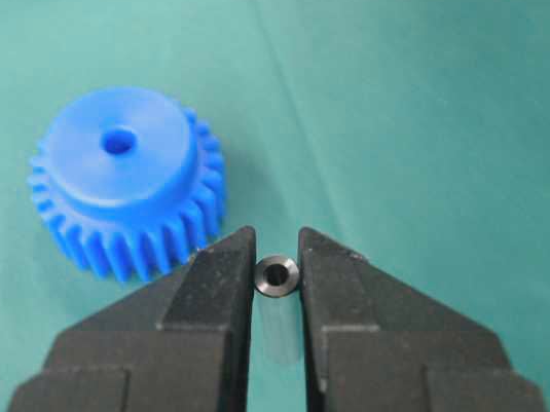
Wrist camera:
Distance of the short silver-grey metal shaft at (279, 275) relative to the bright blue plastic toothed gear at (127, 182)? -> Roughly 5.0 in.
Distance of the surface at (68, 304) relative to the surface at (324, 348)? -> Roughly 8.0 in.
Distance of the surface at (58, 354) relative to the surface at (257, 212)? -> Roughly 8.5 in.
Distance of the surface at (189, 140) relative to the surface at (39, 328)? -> Roughly 3.8 in.
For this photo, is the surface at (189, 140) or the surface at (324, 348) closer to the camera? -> The surface at (324, 348) is the nearer one.
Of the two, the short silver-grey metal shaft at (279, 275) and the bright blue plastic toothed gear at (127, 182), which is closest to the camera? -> Closer: the short silver-grey metal shaft
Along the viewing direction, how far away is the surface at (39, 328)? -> That's 10.6 in.
